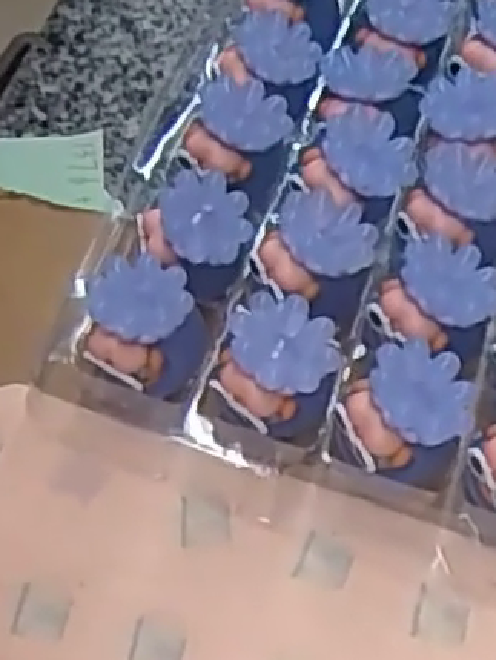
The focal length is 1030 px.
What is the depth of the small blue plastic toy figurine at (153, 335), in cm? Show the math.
Opposite edges: (145, 254), (145, 393)
True size ~ 5.0 cm
Size in the image = 393 - 254 = 139 px
Distance = focal length * true size / size in the image = 1030 * 5.0 / 139 = 37.1 cm
